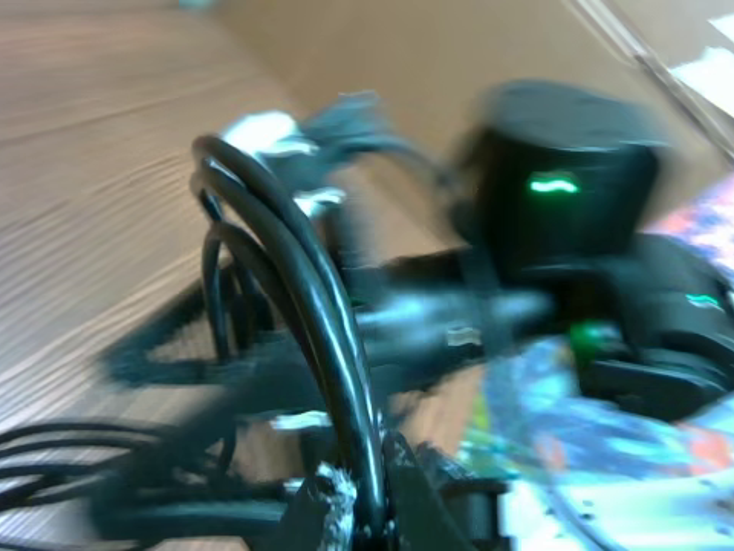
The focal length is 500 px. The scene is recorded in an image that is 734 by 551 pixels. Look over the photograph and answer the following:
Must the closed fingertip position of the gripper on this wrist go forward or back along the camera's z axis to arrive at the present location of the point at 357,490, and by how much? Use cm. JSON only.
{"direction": "back", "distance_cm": 2.1}

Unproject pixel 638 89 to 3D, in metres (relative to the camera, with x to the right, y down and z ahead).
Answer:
(0.388, -0.266, 0.698)

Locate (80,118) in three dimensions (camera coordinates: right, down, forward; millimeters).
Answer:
(-342, -187, 595)

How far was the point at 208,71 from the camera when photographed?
2.647ft

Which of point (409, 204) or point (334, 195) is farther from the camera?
point (409, 204)

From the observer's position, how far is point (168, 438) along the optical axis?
0.137 meters

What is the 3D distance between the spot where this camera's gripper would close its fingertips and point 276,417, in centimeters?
5.7

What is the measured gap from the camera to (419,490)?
67 millimetres

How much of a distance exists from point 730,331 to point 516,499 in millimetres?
261

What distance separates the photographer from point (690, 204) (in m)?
0.753

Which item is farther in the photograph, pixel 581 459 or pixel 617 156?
pixel 581 459

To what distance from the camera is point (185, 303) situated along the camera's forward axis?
0.747ft

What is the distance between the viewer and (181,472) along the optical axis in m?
0.139

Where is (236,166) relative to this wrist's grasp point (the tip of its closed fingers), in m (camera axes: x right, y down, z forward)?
(-0.029, -0.058, 0.014)

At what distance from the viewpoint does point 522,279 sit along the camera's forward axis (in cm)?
20.5

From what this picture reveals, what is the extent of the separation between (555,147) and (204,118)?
0.670 metres

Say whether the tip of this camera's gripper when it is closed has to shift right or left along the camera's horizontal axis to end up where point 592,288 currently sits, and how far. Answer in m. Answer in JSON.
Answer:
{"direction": "right", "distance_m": 0.095}

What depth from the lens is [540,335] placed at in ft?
0.739

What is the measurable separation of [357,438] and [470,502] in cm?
38.6

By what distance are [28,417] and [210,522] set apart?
13.58 inches

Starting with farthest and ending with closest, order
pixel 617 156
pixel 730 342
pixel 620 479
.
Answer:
pixel 620 479 > pixel 730 342 > pixel 617 156

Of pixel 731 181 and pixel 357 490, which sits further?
pixel 731 181

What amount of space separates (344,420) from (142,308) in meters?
0.482

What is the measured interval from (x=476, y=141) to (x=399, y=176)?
0.740 m

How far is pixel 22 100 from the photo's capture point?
56.1cm

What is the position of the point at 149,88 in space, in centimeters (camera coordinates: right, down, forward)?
(-30.5, -26.3, 69.8)

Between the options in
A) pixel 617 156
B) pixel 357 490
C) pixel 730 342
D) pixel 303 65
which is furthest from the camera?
pixel 303 65
